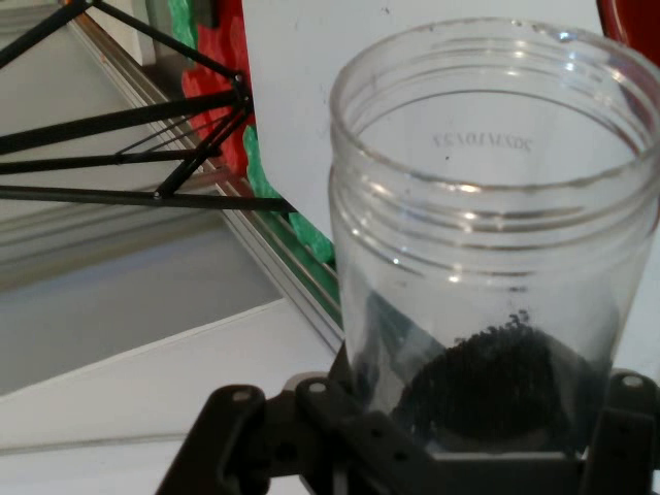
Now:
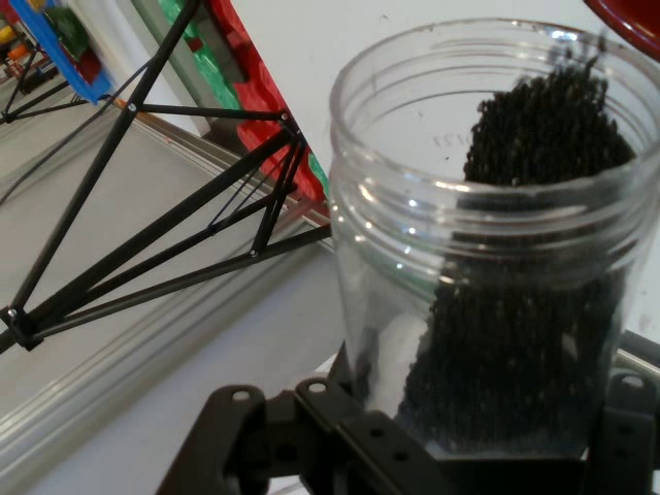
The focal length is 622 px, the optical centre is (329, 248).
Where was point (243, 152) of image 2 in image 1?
[176, 97]
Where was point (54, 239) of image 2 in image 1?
out of view
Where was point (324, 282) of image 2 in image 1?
[212, 254]
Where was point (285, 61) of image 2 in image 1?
[267, 20]
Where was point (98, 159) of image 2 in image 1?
[30, 36]
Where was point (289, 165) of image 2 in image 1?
[222, 129]
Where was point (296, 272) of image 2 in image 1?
[187, 235]
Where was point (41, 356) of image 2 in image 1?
out of view
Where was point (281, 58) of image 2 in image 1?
[264, 15]
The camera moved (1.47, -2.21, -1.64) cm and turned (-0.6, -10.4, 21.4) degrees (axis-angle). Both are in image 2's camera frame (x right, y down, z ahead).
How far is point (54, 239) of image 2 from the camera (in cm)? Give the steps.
In image 1: out of view, so can't triangulate
Depth ≈ 77.1 cm
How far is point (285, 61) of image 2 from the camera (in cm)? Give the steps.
In image 1: (267, 20)
Lens distortion: small
Without the rotation = (267, 20) rotated by (0.6, 10.4, -21.4) degrees = (298, 33)
Shift in y = 33 - 61 = -28 px
Pixels from centre = 33 - 248 = -215 px
Depth = (focal length · move down - pixels from centre · move ahead) / shift = (622 · (-2.21) - (-215) · (-1.64)) / (-28) = (-1374.62 - 352.6) / (-28) = -1727.22 / (-28) = 61.7 cm
